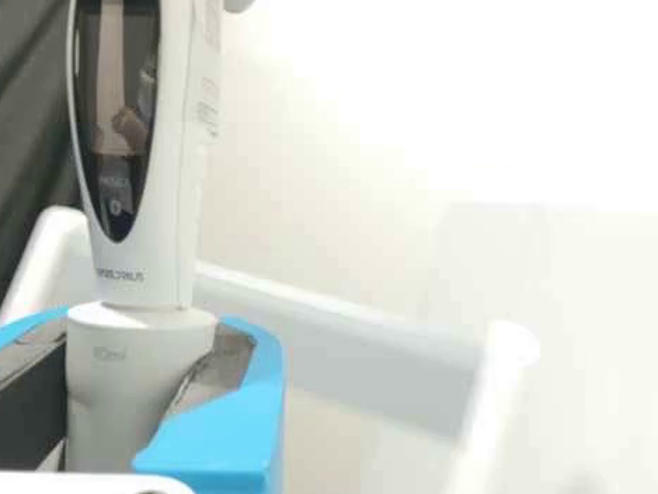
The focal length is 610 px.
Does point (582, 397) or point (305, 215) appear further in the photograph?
point (305, 215)

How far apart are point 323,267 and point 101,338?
103.6 centimetres

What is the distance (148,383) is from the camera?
10.8cm

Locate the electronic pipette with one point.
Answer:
(155, 195)

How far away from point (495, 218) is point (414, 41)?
0.723 meters

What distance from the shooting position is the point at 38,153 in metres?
1.118

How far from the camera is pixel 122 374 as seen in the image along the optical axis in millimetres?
107

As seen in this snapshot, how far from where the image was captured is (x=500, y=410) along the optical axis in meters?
0.282

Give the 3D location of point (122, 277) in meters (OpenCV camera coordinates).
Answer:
(-0.037, 0.006, 0.111)

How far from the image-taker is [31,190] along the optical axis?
1109 mm

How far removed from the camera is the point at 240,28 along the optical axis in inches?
48.10

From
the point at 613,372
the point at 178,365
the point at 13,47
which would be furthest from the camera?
the point at 13,47

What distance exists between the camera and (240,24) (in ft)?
4.009

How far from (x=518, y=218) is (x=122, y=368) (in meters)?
0.377

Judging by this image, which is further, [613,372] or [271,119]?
[271,119]

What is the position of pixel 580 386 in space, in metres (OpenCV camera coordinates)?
(0.137, 0.077, 0.329)

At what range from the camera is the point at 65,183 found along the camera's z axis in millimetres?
1177

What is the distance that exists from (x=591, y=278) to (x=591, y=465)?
0.336ft
